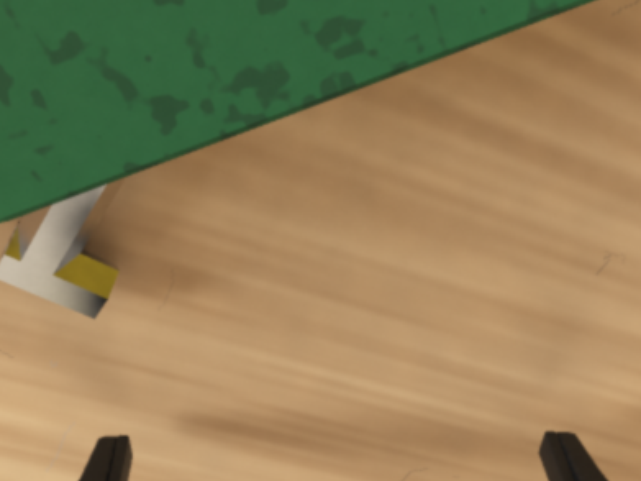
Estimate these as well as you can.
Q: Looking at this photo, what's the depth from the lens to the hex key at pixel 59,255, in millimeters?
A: It's about 101 mm away.
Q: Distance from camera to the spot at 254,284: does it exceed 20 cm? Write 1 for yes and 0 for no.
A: 0
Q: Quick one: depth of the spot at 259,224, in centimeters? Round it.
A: 11 cm or so.
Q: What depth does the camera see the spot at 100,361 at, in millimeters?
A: About 125 mm.
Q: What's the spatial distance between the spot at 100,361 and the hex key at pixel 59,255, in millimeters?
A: Estimated: 31 mm.
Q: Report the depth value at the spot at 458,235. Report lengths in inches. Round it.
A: Maybe 5 in.
